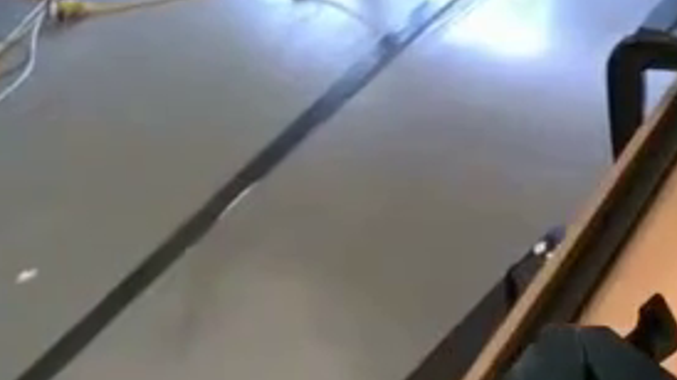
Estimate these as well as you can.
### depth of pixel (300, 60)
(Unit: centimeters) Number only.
242.0

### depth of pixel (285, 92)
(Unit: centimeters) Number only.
231.2

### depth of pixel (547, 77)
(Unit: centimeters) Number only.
204.1

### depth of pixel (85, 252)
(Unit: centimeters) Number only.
201.5

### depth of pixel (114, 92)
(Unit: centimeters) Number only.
254.7

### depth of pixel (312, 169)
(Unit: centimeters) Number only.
201.5

